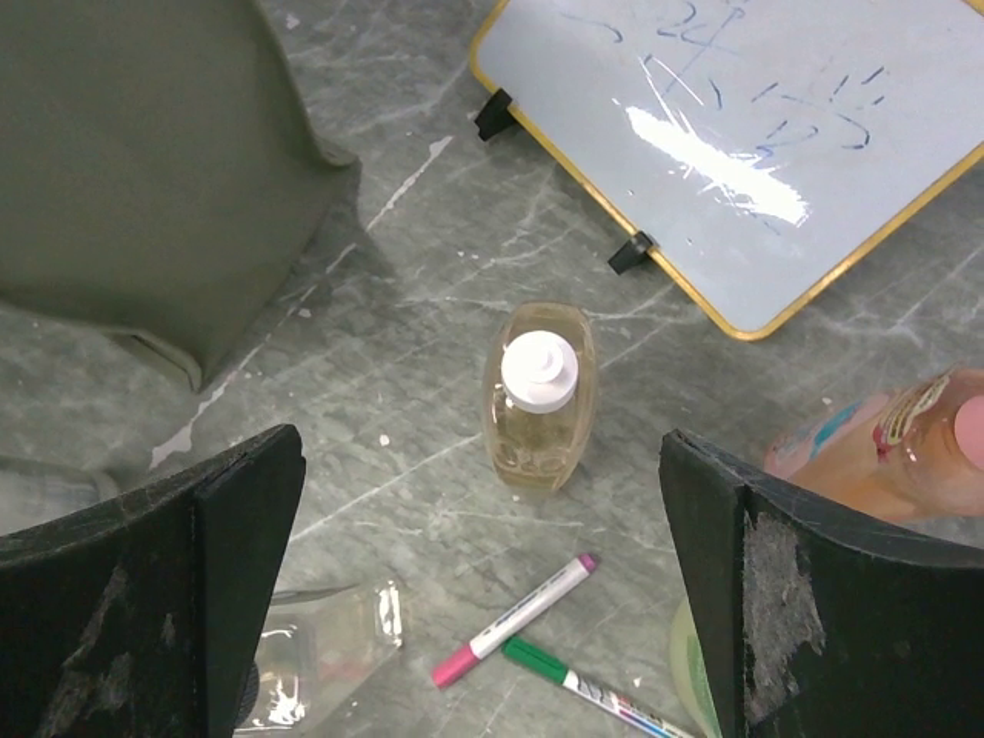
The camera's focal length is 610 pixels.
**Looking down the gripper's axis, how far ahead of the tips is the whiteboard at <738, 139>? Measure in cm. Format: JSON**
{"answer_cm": 26.5}

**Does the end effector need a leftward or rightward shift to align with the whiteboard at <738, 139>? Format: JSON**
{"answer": "right"}

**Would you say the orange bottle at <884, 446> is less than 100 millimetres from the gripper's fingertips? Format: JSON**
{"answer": false}

